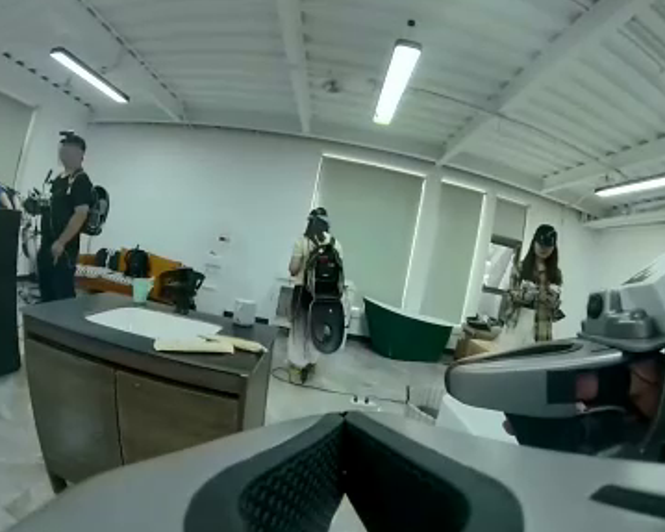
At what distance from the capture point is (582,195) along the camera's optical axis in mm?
3468

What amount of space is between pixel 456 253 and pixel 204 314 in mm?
3750

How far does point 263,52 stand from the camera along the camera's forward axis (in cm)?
229.0

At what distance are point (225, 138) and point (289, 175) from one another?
1.131 m

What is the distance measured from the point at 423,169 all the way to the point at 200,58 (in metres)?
3.177

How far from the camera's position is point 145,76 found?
2574 mm

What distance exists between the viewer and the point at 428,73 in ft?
7.230

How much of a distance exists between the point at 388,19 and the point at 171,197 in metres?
3.515

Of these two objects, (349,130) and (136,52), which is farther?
(349,130)

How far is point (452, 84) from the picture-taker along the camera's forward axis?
2.271 metres

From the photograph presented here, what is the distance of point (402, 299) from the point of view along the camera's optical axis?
156.93 inches

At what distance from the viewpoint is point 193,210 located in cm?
373.5

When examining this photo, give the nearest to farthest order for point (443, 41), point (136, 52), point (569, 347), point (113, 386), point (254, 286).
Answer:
point (569, 347) < point (113, 386) < point (443, 41) < point (136, 52) < point (254, 286)

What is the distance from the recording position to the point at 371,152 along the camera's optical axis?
3.884m

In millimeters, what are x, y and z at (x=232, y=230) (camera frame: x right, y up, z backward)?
(-1396, 499, -3777)

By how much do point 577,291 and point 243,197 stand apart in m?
5.497

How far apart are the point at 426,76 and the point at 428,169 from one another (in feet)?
5.750

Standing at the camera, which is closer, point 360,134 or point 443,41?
point 443,41

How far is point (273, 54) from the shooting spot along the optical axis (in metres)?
2.313

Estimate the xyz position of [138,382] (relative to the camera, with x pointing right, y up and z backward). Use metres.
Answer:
(-0.534, -0.316, -0.641)

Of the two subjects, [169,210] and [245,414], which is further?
[169,210]

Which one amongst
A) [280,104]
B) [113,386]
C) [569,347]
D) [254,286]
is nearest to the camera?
[569,347]

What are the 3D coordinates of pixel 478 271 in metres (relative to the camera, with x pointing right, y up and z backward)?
(2.196, -0.072, -3.913)
